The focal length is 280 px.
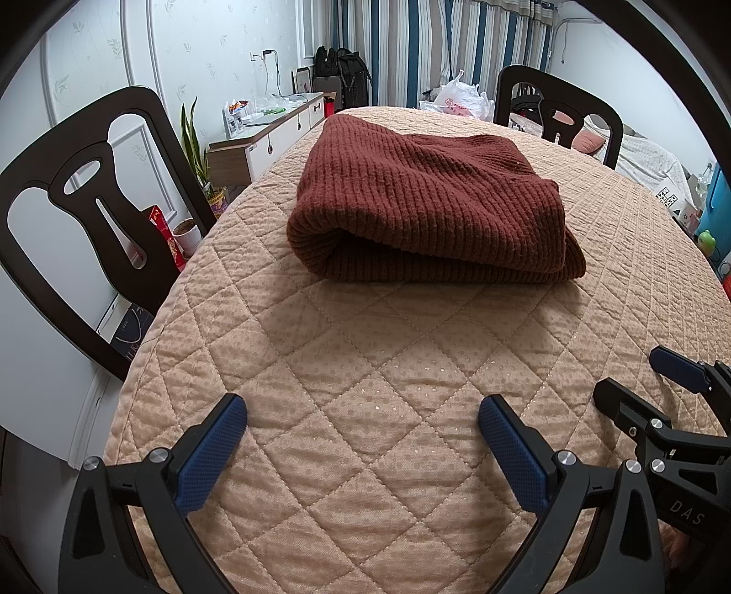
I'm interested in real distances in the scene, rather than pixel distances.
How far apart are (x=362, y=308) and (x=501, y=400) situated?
3.18 inches

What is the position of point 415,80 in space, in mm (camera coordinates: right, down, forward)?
(743, -3154, 2767)

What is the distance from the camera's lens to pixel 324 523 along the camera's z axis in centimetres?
8.5

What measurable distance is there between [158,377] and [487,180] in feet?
0.725

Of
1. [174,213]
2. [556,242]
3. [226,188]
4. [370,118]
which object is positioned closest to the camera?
[556,242]

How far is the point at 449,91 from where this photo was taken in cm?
110.3

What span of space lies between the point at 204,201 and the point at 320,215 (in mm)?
494

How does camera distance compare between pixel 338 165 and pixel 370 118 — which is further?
pixel 370 118

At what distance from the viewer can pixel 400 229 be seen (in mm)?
118

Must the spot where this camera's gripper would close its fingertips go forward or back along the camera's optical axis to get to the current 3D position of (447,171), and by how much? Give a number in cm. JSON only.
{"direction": "forward", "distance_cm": 2.9}

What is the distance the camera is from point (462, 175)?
0.515 ft

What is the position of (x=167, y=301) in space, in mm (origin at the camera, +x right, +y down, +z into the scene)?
(-119, -8, 145)

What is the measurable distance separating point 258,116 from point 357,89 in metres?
2.121

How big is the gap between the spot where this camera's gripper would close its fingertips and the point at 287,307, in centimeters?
5.6

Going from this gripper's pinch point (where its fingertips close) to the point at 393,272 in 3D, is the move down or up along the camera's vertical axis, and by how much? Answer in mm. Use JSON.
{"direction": "up", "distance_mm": 57}

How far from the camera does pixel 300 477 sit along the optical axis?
96 mm

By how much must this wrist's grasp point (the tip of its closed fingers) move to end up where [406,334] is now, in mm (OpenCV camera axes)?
(23, -25, 4)

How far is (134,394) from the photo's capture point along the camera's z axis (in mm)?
107

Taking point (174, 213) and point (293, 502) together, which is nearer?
point (293, 502)

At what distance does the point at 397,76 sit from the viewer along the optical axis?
2.749 meters

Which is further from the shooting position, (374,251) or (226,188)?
(226,188)

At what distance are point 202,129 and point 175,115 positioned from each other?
0.819 ft

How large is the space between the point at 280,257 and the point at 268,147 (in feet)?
5.727

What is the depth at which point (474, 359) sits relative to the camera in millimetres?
126

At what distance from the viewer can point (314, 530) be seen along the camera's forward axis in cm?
8.3

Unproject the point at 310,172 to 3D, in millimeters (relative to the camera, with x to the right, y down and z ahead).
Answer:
(-26, -76, 135)

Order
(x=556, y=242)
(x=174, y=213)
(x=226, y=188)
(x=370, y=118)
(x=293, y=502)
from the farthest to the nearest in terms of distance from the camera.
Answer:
(x=226, y=188) > (x=174, y=213) > (x=370, y=118) > (x=556, y=242) > (x=293, y=502)
